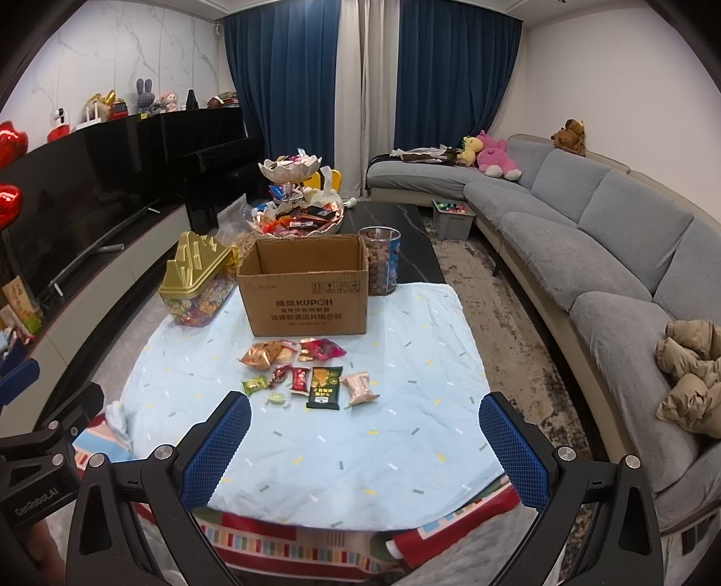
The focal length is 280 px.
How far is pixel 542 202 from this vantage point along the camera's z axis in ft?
5.22

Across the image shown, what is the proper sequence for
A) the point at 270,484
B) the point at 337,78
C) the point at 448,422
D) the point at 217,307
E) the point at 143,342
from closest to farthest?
the point at 270,484 → the point at 448,422 → the point at 217,307 → the point at 143,342 → the point at 337,78

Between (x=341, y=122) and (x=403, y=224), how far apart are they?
75.26 inches

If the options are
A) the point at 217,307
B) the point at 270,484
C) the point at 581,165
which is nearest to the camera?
the point at 270,484

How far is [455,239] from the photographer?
73.79 inches

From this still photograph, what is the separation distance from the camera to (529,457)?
2.53 inches

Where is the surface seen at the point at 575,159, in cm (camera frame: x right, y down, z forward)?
(146.3, -95.5, 132.8)

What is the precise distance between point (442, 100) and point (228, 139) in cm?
213.4

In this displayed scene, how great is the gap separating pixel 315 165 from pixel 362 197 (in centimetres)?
204.4

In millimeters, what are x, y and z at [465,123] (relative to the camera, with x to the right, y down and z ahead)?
(1047, -1734, 2296)

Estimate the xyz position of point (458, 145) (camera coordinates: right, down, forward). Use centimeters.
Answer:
(98.9, -152.1, 244.5)

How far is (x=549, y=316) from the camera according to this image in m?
0.93

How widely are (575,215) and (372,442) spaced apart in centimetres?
177.7

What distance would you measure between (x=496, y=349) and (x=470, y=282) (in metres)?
0.50

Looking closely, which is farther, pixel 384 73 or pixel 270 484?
pixel 384 73

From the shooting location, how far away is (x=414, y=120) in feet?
7.72

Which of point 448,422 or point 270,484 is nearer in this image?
point 270,484

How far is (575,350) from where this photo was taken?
73.9cm

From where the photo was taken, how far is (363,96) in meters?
2.19

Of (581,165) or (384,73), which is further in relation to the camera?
(384,73)

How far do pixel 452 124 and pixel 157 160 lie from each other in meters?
2.63

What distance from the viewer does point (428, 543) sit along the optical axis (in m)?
0.23

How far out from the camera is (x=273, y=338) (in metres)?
0.54
